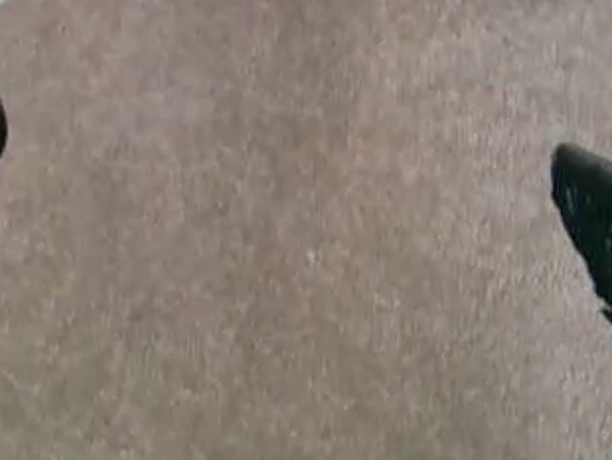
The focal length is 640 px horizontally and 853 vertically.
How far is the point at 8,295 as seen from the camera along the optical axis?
353 mm

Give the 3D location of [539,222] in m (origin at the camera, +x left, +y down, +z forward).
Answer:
(-0.129, -0.005, 0.388)

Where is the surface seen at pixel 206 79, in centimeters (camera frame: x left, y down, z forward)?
(6.6, -7.5, 41.7)

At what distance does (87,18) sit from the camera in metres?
0.42

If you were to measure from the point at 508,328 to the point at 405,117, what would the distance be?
109 millimetres

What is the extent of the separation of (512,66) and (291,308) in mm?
186

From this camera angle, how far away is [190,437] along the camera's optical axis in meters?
0.34

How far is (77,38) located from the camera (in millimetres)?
420

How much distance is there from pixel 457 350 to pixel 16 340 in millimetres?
239

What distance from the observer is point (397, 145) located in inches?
15.83

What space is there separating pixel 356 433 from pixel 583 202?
239mm

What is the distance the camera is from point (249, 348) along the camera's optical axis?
0.35 metres

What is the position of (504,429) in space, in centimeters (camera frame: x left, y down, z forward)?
(-9.6, 7.3, 34.9)

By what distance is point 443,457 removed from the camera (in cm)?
34.2

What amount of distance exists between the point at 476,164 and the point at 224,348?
0.17 m

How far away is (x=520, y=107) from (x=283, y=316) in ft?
0.58

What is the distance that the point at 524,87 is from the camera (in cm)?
41.8

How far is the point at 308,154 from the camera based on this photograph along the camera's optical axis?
39.8 cm
